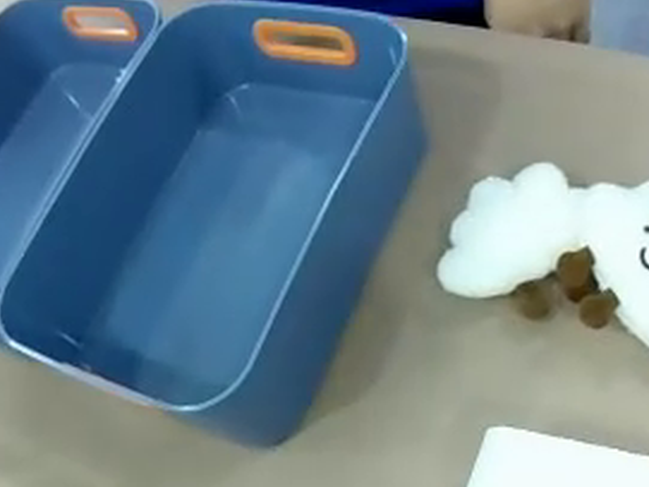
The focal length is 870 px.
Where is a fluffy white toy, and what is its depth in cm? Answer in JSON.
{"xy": [518, 224], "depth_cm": 50.7}
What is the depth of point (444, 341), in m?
0.534
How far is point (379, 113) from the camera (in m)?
0.495
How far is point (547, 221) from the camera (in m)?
0.504
